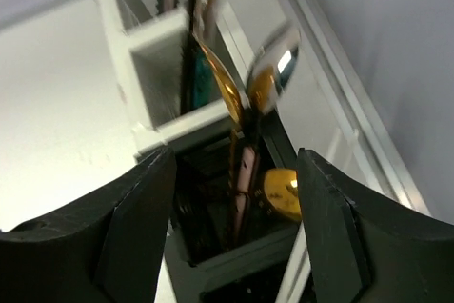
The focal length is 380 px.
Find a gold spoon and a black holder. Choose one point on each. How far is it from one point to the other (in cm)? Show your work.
Gold spoon: at (277, 191), depth ≈ 24.5 cm
Black holder: at (219, 268), depth ≈ 23.4 cm
Gap across the image ≈ 5.9 cm
Depth gap = 24.5 − 23.4 = 1.1 cm
Straight-line distance = √(gap across the image² + depth gap²) = √(5.9² + 1.1²) = 6.0 cm
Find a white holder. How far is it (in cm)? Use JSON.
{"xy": [156, 58], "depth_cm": 32.1}
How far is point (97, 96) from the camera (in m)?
0.45
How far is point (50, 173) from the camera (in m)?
0.42
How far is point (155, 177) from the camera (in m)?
0.12
